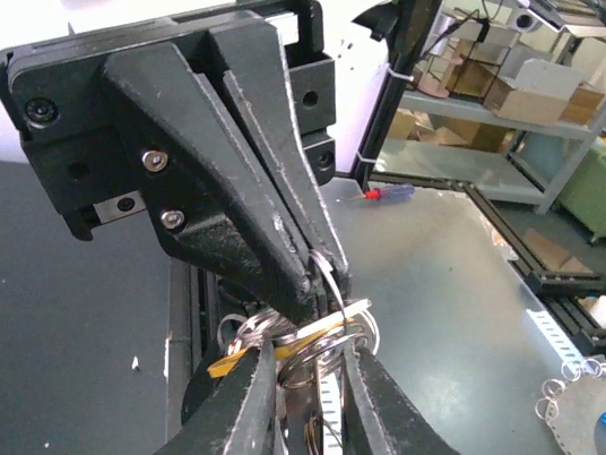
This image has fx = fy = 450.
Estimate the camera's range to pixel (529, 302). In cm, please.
Approximately 67.4cm
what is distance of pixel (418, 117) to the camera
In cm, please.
Approximately 327.2cm
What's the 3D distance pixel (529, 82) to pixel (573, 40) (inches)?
Approximately 24.8in
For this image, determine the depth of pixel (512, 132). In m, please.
Approximately 3.231m
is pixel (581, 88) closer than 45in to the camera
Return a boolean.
False
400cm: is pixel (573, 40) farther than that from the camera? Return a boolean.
False
